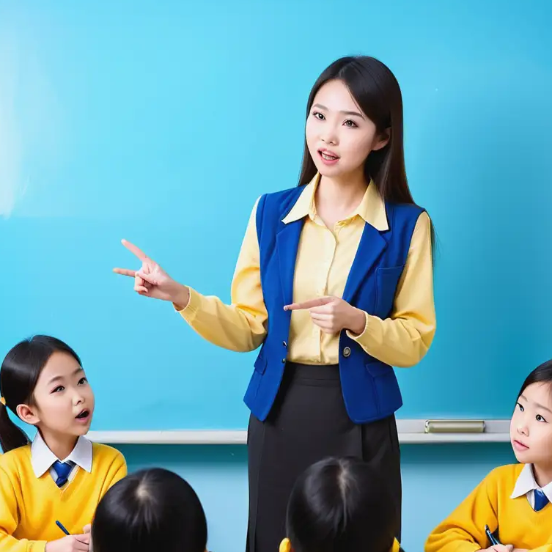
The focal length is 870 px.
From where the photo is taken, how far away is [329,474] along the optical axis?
4.37 ft

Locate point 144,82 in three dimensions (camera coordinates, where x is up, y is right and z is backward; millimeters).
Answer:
(590, -403, -2692)

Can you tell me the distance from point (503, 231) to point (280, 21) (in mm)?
938

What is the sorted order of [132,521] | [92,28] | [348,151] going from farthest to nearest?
[92,28]
[348,151]
[132,521]

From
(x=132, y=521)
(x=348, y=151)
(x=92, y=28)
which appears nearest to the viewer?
(x=132, y=521)

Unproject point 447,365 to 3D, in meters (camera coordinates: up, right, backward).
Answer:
(-0.28, 0.53, -2.70)

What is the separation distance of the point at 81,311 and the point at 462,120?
4.31ft

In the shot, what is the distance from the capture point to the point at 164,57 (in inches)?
106

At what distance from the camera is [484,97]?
8.83 feet

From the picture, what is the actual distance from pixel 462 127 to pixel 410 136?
16cm

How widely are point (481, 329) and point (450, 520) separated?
84 cm

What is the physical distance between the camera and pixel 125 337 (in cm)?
270

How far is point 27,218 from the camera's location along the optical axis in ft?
8.87

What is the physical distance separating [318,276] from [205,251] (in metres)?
0.74

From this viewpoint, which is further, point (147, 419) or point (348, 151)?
point (147, 419)

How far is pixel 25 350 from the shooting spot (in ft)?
7.09

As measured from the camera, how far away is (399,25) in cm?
269

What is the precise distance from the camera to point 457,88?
106 inches

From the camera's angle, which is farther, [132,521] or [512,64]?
[512,64]

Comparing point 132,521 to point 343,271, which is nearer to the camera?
point 132,521

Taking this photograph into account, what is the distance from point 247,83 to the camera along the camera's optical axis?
8.82ft

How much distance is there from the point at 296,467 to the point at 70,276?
1068 mm

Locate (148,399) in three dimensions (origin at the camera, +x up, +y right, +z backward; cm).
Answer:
(-38, -40, -270)
